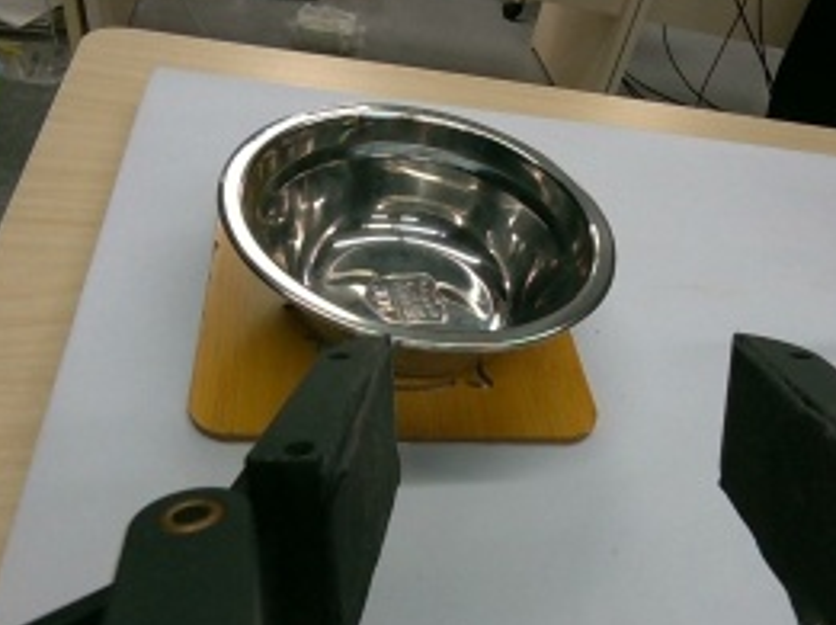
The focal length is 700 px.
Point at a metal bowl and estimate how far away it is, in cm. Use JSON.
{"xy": [424, 232], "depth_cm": 29.3}
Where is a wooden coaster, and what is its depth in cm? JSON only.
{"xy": [523, 402], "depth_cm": 25.4}
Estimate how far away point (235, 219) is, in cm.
21.5
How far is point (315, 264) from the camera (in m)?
0.269
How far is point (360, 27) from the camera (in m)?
1.970
